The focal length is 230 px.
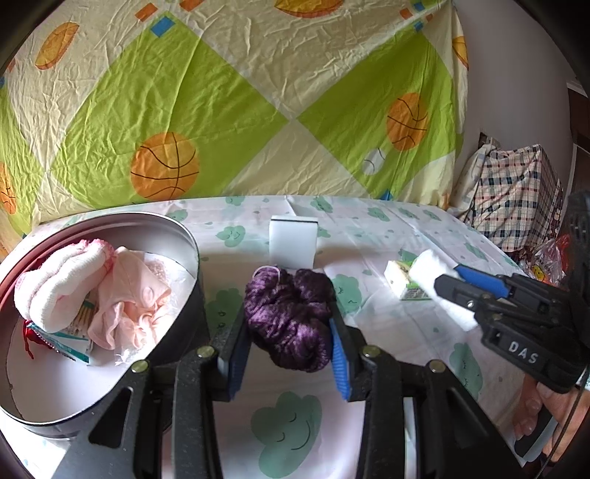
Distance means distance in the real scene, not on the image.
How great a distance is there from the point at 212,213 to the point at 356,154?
0.33m

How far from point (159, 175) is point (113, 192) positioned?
0.383 feet

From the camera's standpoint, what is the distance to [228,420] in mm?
116

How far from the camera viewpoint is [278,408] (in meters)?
0.13

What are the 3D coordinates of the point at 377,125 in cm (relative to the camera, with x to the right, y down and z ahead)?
(20.0, -28.7, 42.4)

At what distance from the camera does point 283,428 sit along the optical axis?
4.54 inches

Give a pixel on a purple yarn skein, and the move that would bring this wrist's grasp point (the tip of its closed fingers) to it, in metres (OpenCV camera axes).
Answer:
[290,317], offset (0.001, -0.007, -0.037)

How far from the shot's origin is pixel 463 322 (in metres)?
0.14

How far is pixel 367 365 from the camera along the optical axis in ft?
0.23

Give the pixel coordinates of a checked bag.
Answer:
(516, 199)

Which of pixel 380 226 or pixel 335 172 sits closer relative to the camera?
pixel 380 226

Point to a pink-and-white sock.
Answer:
[63, 280]

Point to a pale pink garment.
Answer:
(129, 299)

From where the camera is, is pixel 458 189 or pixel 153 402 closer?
pixel 153 402

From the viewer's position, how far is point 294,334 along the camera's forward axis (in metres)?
0.09

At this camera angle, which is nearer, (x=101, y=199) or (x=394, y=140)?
(x=101, y=199)

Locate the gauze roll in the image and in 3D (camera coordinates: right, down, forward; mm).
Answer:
[427, 270], at (111, 15, 155)

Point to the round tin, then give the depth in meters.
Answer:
(184, 236), 0.200 meters

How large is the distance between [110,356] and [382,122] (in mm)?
601

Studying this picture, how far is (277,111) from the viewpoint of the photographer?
0.36 m

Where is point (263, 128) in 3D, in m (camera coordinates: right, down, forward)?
(-0.046, -0.231, 0.374)

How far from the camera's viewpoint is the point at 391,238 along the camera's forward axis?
0.35m

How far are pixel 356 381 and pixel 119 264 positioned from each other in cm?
18.3
